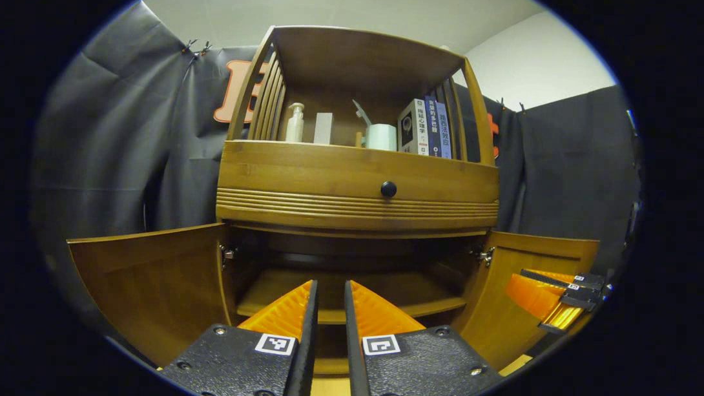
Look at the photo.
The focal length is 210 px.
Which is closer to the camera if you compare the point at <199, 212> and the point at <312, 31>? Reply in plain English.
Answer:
The point at <312, 31> is in front.
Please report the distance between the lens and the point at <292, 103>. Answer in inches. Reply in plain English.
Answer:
Somewhere near 22.5 inches.
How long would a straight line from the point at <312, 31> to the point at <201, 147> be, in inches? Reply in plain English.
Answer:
About 22.8 inches, straight-line.
